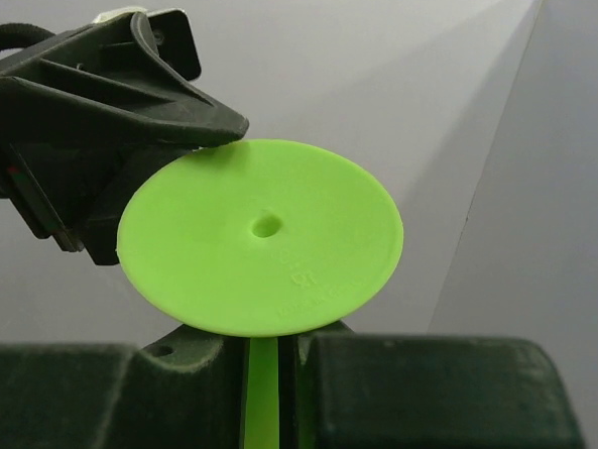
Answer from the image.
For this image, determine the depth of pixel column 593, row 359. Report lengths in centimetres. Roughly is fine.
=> 58 cm.
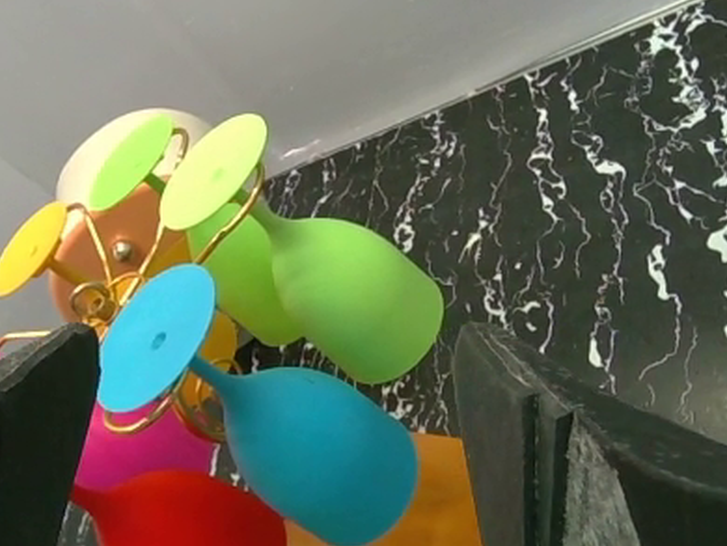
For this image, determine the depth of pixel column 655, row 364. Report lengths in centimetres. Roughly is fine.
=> 56 cm.
